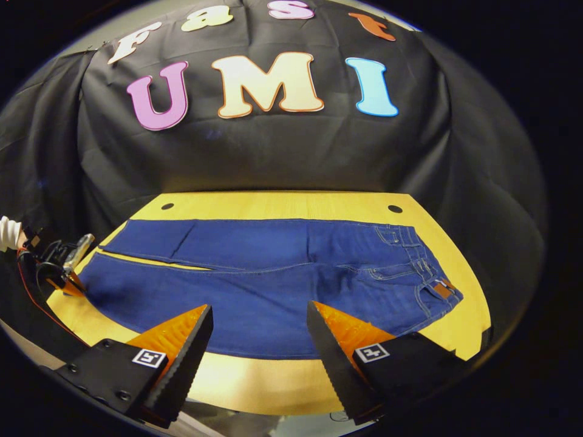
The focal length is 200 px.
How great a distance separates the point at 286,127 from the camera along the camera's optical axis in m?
0.563

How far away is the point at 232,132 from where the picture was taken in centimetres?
56.1

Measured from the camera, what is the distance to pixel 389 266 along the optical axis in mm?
361

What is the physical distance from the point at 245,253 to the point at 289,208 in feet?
0.793

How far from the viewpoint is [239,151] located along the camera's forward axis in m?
0.605

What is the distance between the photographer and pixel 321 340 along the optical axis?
106 millimetres

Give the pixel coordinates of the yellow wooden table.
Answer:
(263,383)

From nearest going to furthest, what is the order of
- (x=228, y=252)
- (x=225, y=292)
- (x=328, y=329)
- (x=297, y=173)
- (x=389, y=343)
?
1. (x=389, y=343)
2. (x=328, y=329)
3. (x=225, y=292)
4. (x=228, y=252)
5. (x=297, y=173)

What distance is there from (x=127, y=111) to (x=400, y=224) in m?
1.069

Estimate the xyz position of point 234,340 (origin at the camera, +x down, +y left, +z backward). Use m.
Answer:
(0.202, 0.075, -0.223)

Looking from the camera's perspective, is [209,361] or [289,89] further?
[289,89]

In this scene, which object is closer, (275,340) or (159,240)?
(275,340)

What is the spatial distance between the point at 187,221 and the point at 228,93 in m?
0.483

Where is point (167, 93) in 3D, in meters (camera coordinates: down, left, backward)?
(-0.508, 0.399, -0.441)

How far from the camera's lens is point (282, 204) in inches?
24.38

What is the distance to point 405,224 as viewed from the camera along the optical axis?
51.3 cm

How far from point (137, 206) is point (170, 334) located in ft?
2.949

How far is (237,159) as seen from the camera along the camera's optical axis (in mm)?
623
